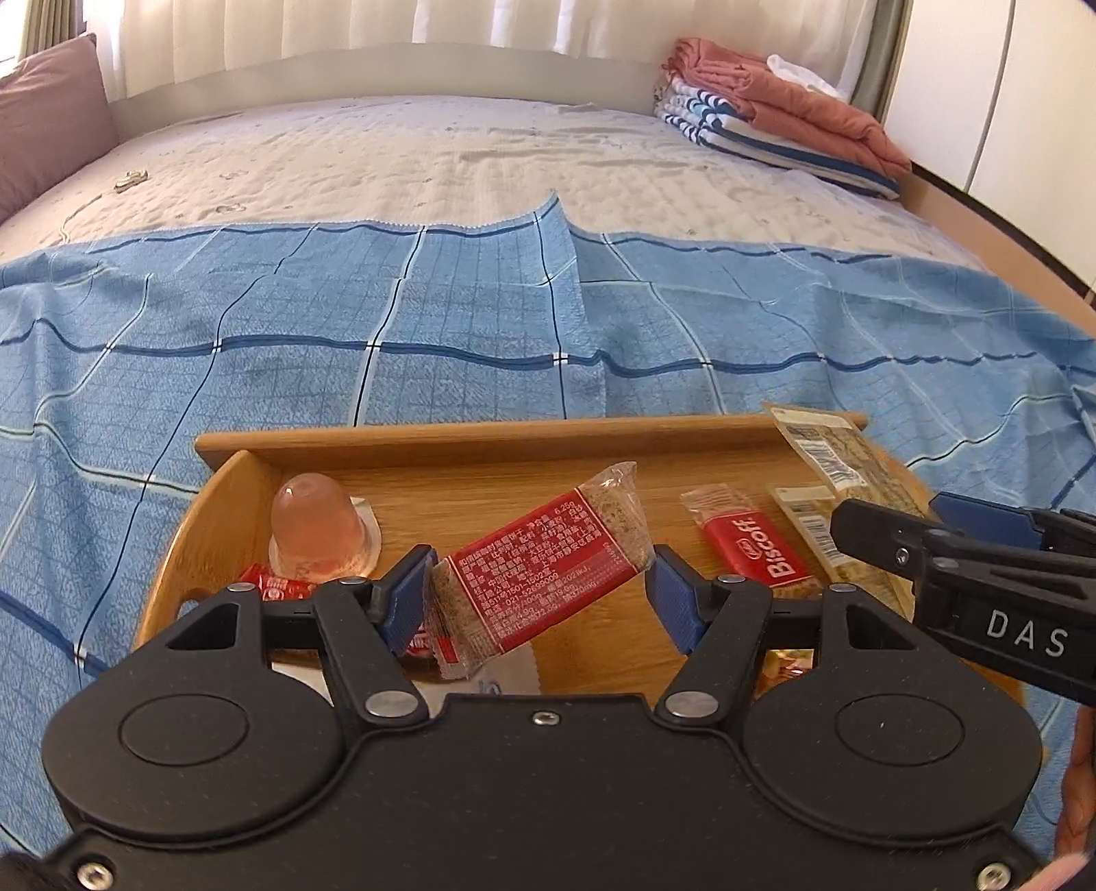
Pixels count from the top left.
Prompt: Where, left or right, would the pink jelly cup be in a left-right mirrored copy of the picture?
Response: right

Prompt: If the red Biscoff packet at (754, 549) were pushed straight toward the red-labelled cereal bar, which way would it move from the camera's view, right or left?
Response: left

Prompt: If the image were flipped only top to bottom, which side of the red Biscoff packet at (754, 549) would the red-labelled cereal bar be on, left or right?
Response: left

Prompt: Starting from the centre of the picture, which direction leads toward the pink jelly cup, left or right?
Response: left

